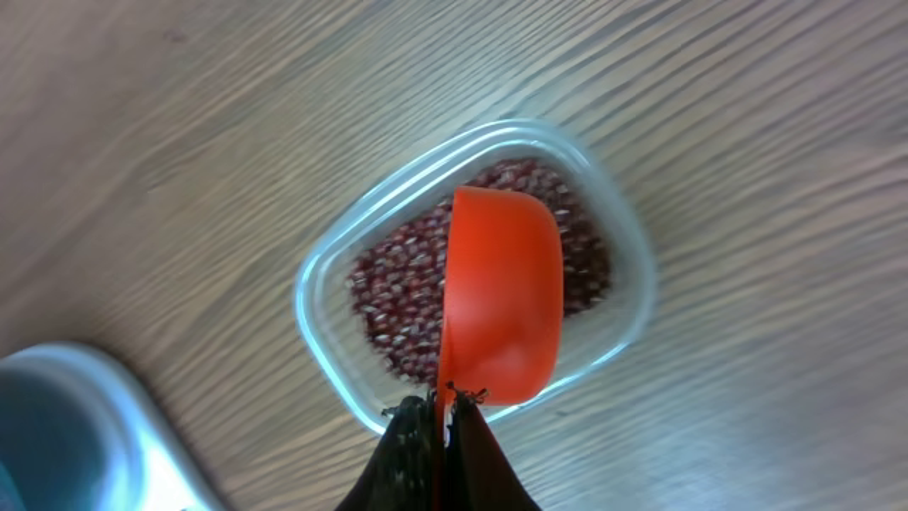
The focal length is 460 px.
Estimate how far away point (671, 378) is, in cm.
26.3
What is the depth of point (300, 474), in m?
0.324
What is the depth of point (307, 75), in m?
0.278
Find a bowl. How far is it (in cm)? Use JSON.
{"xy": [603, 328], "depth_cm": 25.2}
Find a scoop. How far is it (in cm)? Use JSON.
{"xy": [505, 271], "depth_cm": 10.6}
